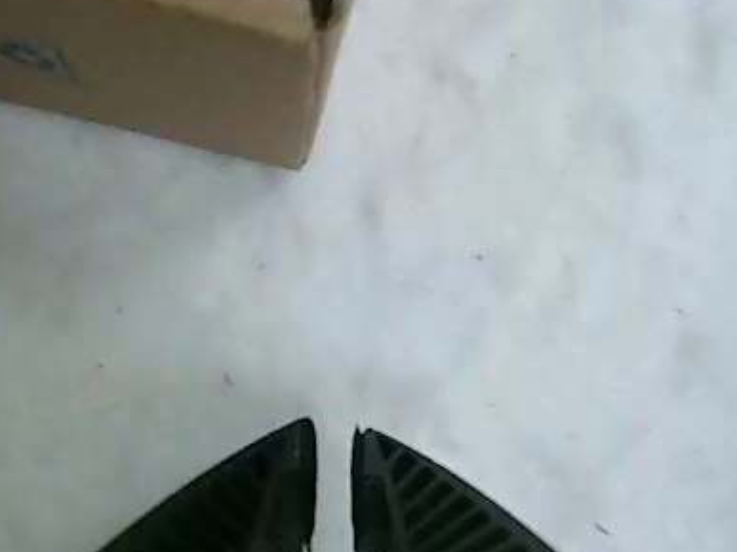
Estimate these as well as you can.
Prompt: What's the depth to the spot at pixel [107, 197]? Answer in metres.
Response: 0.196

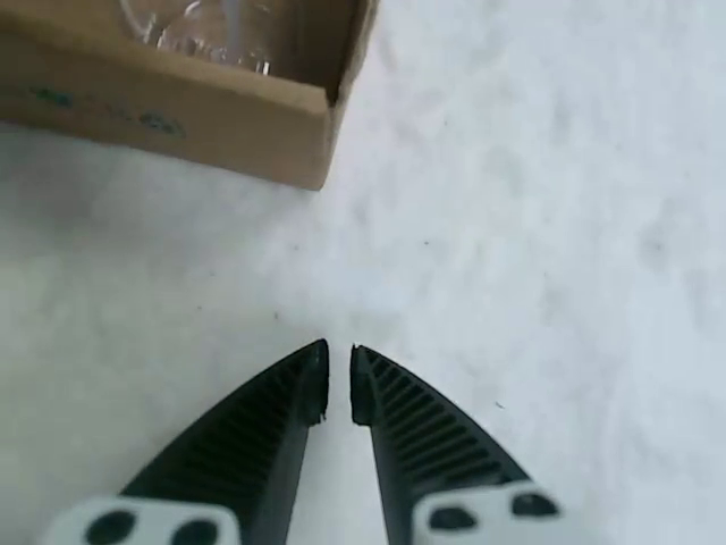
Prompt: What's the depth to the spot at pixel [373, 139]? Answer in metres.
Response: 0.206

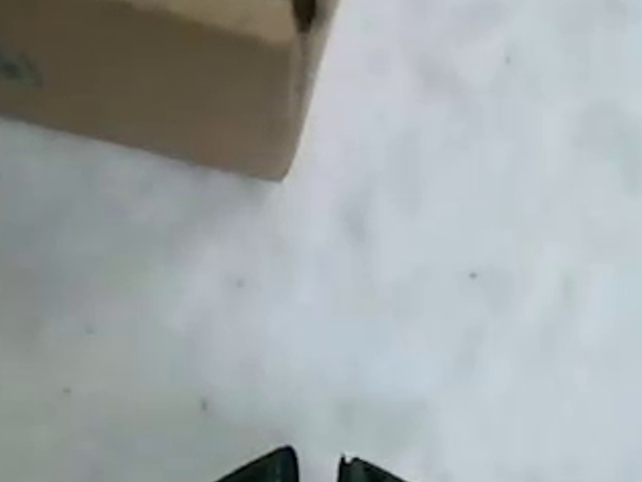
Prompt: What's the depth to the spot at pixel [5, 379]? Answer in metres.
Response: 0.190

